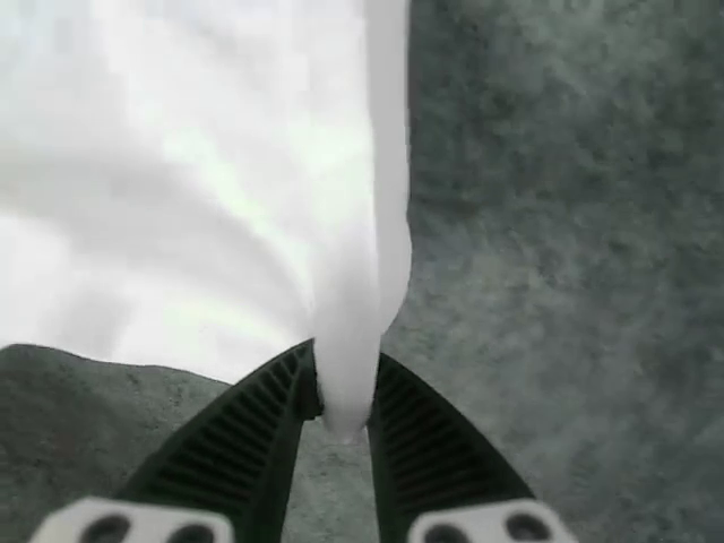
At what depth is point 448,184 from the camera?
0.178 meters

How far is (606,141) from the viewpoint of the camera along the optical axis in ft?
0.564

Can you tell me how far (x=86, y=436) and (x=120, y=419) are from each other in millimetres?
19

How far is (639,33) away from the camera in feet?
0.523

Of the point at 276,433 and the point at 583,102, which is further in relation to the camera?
the point at 583,102

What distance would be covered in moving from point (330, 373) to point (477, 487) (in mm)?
48

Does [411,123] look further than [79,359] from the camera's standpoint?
No

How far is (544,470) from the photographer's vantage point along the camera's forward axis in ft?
0.728

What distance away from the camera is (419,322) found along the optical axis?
0.647 feet

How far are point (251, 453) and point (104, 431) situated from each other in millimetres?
161

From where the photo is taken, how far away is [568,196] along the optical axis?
0.179 metres

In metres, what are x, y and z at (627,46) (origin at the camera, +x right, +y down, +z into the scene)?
(0.080, -0.071, 0.161)

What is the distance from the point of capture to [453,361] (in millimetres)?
203

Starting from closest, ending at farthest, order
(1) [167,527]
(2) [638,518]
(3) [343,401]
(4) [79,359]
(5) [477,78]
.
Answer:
(1) [167,527]
(3) [343,401]
(5) [477,78]
(4) [79,359]
(2) [638,518]

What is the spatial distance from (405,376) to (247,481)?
0.045 metres

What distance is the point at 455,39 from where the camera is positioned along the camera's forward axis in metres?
0.161

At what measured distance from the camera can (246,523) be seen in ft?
0.253

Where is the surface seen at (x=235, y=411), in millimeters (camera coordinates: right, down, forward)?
(-27, 27, 101)

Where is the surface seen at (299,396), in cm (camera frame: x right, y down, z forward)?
(-1.6, 2.8, 11.4)

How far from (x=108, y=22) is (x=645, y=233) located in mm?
191

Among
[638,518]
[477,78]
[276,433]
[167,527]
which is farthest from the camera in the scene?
[638,518]

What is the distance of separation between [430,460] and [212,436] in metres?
0.040
